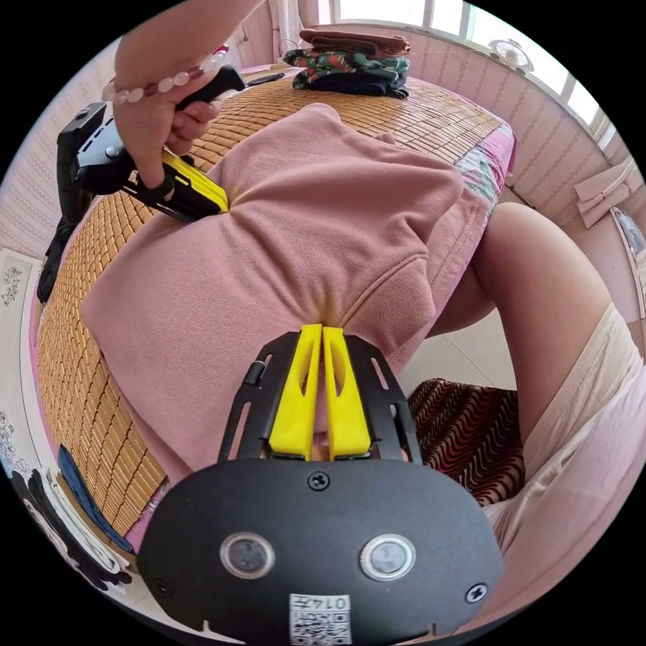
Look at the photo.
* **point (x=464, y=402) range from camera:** 34.5 cm.
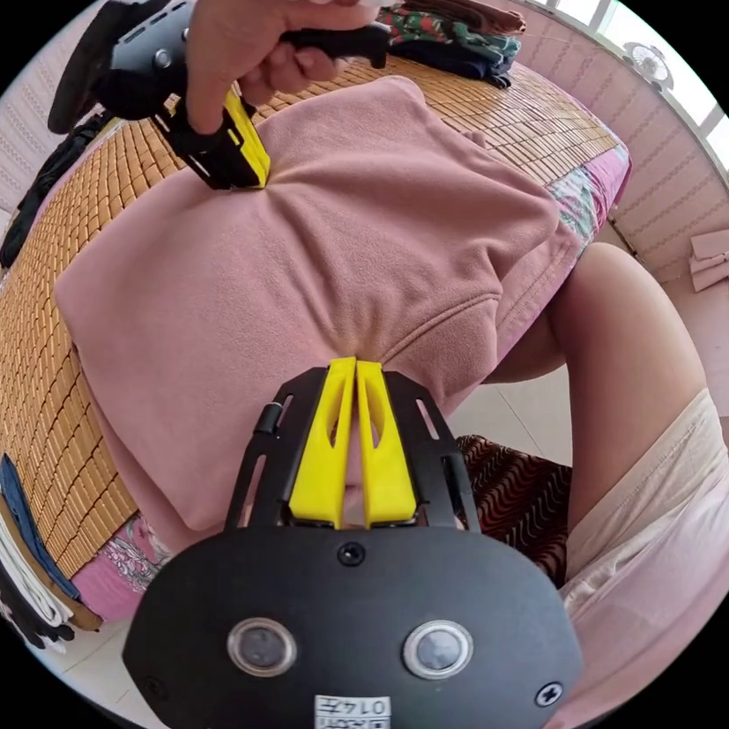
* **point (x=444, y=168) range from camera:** 15.7 cm.
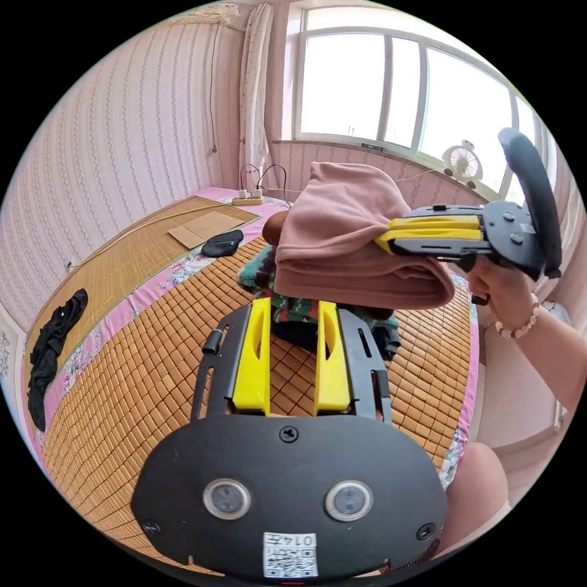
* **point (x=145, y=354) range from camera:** 29.6 cm.
